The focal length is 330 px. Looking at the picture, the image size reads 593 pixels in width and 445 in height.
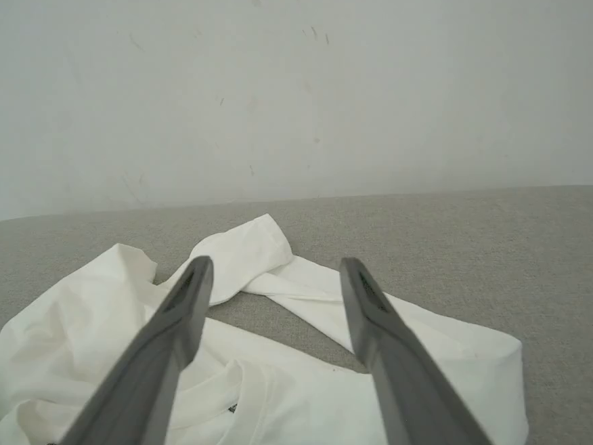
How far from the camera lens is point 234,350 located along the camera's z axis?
9.80 inches

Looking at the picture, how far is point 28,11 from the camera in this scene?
494 mm

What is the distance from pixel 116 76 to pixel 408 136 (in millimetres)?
503

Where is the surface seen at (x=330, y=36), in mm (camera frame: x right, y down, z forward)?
(50, -273, 494)

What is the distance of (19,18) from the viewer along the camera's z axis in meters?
0.500

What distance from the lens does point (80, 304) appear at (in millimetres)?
255

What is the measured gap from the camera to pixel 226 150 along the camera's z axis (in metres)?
0.611

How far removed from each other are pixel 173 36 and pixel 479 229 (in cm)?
50.8

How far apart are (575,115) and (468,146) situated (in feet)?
0.524

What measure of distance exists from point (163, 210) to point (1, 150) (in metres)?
0.447

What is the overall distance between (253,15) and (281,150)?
21.4 centimetres

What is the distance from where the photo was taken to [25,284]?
0.364 metres

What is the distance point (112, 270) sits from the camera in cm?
27.4

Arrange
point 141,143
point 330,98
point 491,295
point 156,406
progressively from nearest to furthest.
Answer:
point 156,406
point 491,295
point 330,98
point 141,143

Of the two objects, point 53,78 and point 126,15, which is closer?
point 126,15

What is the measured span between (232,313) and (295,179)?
0.379 meters

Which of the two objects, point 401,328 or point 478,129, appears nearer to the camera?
point 401,328

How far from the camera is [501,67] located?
503mm

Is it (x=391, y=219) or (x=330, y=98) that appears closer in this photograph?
(x=391, y=219)

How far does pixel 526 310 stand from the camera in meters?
0.279

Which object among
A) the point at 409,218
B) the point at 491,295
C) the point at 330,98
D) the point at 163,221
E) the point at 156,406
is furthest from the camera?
the point at 330,98

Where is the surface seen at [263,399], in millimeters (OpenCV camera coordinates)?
(-21, 112, 210)

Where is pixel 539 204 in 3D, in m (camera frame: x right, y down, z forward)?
(0.303, -0.023, 0.429)
